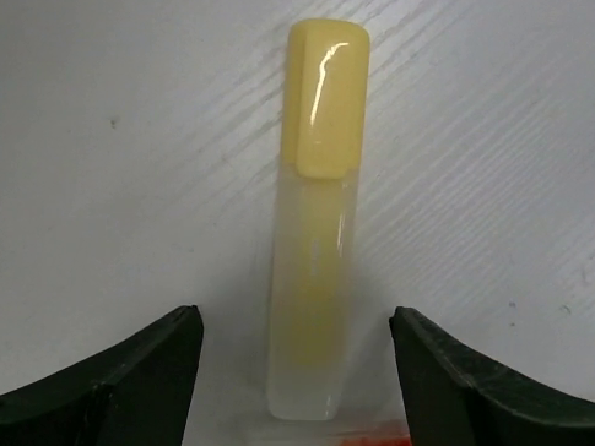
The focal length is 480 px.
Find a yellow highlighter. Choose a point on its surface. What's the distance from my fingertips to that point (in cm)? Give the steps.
Where the fingertips would meet: pixel (296, 316), depth ≈ 14.9 cm
Yellow highlighter: pixel (326, 49), depth ≈ 13.4 cm
Forward = object depth − fingertip depth = 13.4 − 14.9 = -1.5 cm
Right of the fingertips ≈ 0.9 cm
Down from the fingertips ≈ -7.6 cm
Total distance = √(forward² + right² + down²) = √((-1.5)² + 0.9² + (-7.6)²) = 7.8 cm
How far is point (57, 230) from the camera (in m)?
0.144
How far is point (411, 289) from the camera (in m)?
0.153
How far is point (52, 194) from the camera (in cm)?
14.2
